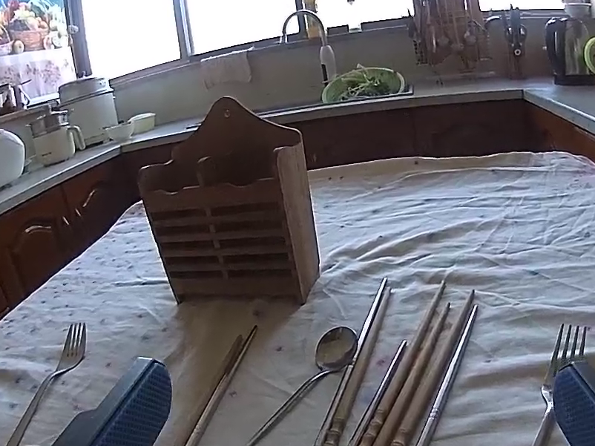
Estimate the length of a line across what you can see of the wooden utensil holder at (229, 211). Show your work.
Actual span ~ 18.8 cm
Opposite edges: (212, 105), (240, 296)
Span in pixels = sqrt((240 - 212)**2 + (296 - 105)**2) = 193 px
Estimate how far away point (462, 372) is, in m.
0.291
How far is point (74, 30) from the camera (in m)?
2.021
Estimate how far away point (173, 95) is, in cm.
200.1
